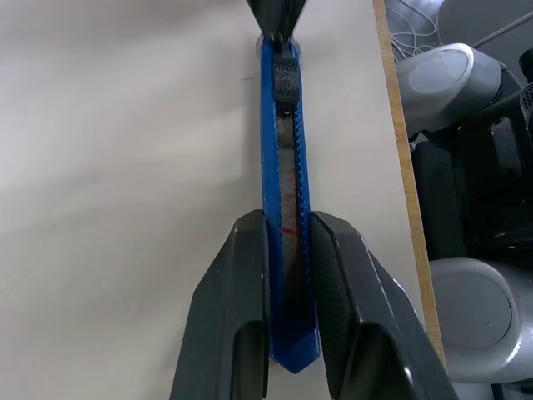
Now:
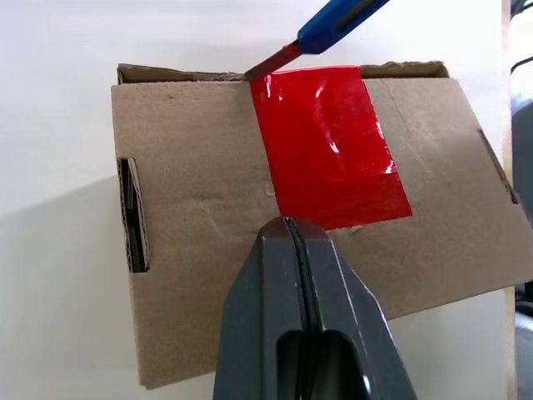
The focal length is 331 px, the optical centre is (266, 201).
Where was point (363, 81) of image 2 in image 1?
out of view
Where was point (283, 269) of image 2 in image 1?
on the gripper
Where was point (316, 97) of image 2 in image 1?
out of view
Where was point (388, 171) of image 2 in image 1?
out of view
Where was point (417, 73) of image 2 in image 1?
out of view
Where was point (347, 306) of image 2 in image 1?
on the gripper
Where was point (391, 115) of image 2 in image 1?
out of view
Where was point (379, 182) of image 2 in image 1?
out of view
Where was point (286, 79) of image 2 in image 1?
out of view
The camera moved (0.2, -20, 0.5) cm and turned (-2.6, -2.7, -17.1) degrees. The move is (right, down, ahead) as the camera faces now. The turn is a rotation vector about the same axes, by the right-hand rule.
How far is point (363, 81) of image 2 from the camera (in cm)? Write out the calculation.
Match in image 1: out of view, so can't triangulate
Estimated depth ≈ 12.9 cm
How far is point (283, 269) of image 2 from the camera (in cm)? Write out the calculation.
Match in image 1: it moves with the camera, so can't triangulate
Estimated depth ≈ 7.0 cm
